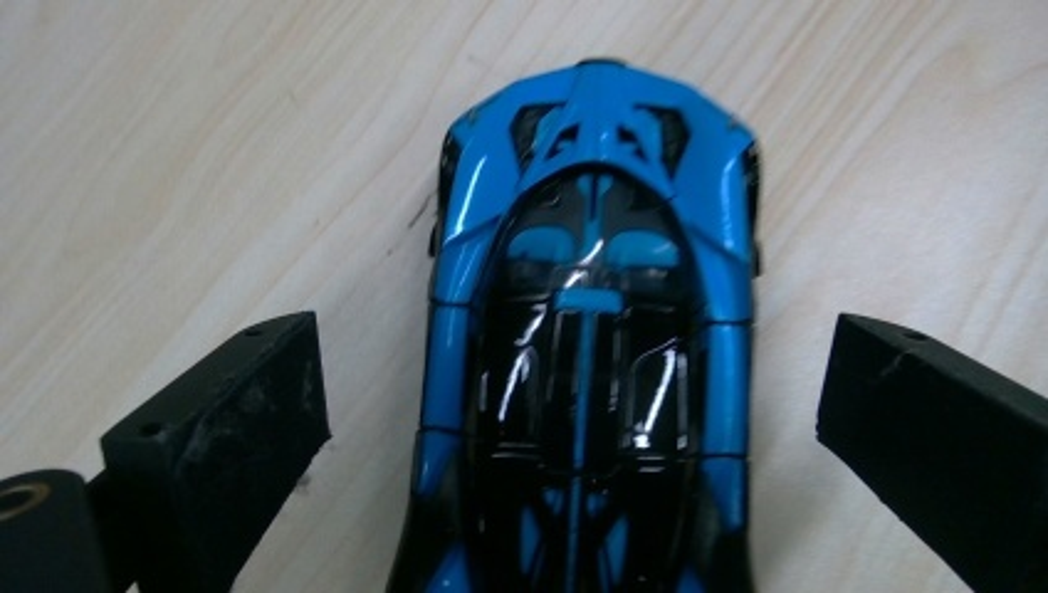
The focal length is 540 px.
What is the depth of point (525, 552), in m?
0.092
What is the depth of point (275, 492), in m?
0.077
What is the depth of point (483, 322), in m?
0.101
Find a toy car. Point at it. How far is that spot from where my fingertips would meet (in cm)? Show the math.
Where the fingertips would meet: pixel (569, 332), depth ≈ 11.4 cm
Toy car: pixel (579, 475), depth ≈ 9.3 cm
Forward = object depth − fingertip depth = 9.3 − 11.4 = -2.1 cm
Right of the fingertips ≈ 0.0 cm
Down from the fingertips ≈ 2.4 cm
Straight-line distance = √(forward² + right² + down²) = √((-2.1)² + 0.0² + 2.4²) = 3.2 cm
